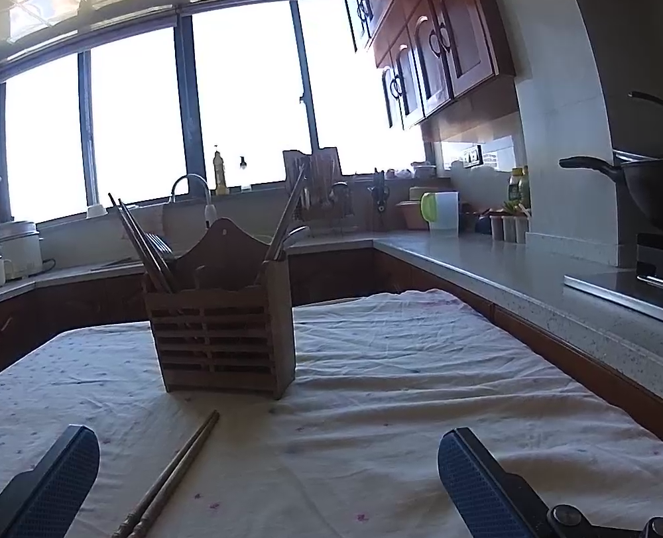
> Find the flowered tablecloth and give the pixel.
(324, 519)
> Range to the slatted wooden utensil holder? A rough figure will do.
The range from the camera to the slatted wooden utensil holder is 40 cm.
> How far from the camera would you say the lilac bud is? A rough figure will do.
This photo doesn't show any lilac bud.
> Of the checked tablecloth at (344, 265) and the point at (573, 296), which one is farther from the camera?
I can't answer that: there isn't a checked tablecloth in the photo.
